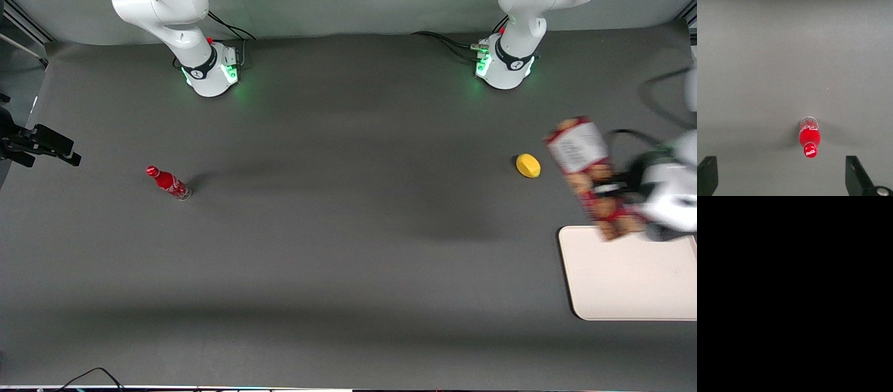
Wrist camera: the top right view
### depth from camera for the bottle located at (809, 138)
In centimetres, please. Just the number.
54.6

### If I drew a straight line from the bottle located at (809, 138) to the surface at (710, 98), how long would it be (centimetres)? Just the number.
30.4

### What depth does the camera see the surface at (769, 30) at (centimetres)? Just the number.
59.3

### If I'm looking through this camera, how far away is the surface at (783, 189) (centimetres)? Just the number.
69.0

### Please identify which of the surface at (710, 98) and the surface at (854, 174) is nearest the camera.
surface at (854, 174)

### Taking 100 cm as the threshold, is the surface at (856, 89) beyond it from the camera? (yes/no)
No.

